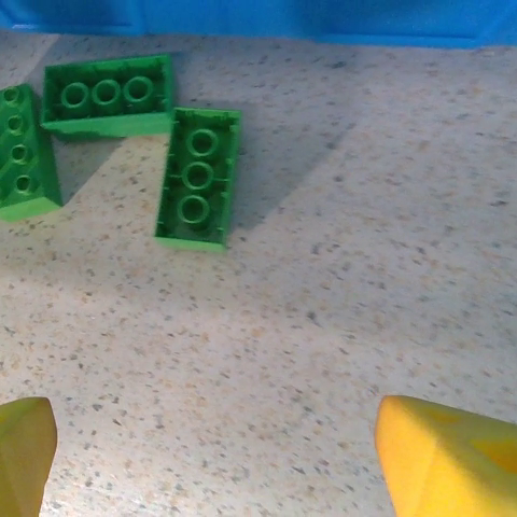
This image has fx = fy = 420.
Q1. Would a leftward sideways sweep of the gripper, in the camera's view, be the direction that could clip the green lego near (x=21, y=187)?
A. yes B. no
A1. A

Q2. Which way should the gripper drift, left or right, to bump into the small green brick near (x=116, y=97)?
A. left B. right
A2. A

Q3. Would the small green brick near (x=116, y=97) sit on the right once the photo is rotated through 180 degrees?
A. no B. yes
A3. B

